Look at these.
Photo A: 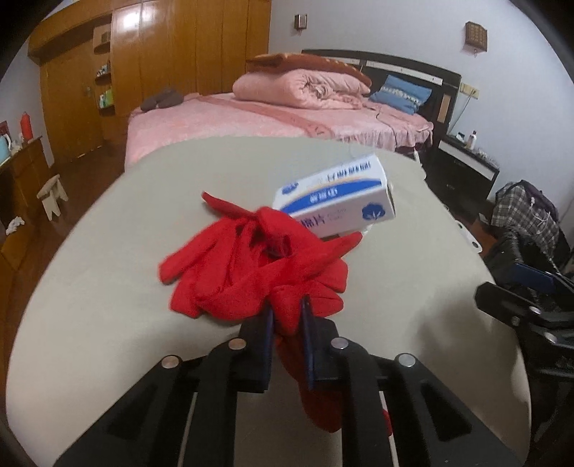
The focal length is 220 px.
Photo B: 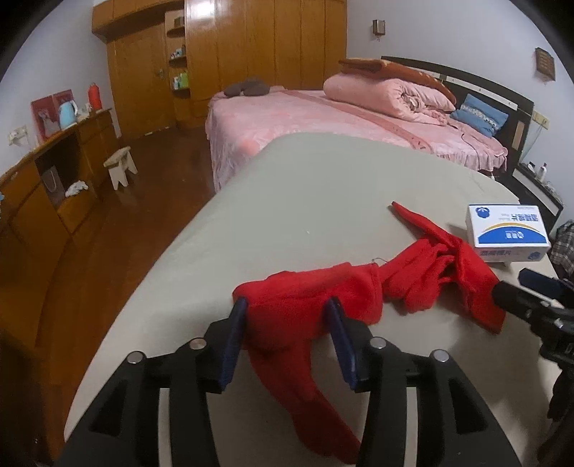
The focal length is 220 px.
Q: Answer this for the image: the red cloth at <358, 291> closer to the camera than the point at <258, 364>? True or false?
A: False.
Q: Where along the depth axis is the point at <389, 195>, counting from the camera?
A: 246 mm.
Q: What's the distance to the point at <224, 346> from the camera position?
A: 76 mm.
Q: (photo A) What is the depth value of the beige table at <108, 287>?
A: 146 mm.
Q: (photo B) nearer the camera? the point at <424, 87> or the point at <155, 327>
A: The point at <155, 327>.
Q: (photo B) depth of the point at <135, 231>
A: 1023 mm.
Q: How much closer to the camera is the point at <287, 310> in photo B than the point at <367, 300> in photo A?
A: 49 mm.
